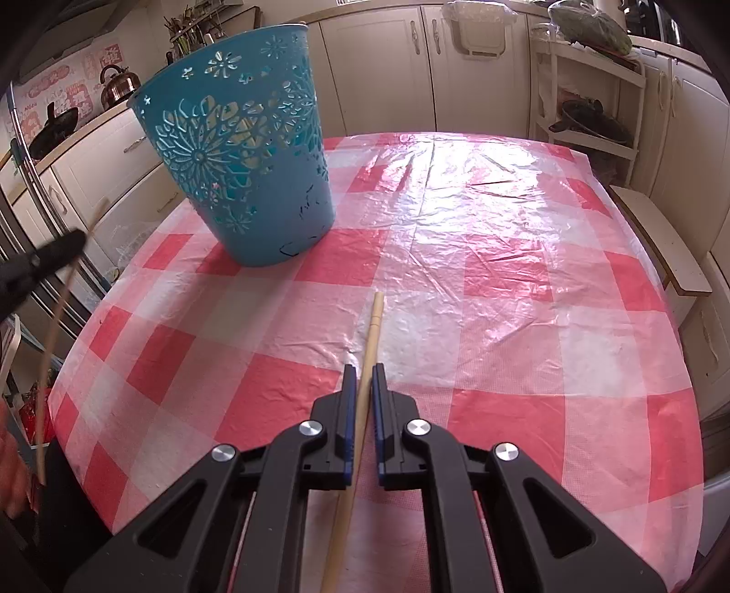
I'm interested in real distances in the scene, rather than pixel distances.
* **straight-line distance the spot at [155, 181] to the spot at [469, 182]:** 1.28 m.
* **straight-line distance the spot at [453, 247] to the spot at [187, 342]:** 0.19 m.
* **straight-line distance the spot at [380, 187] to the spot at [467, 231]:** 0.10 m.
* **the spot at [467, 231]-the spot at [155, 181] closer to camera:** The spot at [467, 231].
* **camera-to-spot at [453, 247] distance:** 0.18 m.
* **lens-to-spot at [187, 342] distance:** 0.17 m.
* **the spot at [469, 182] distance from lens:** 0.23 m.
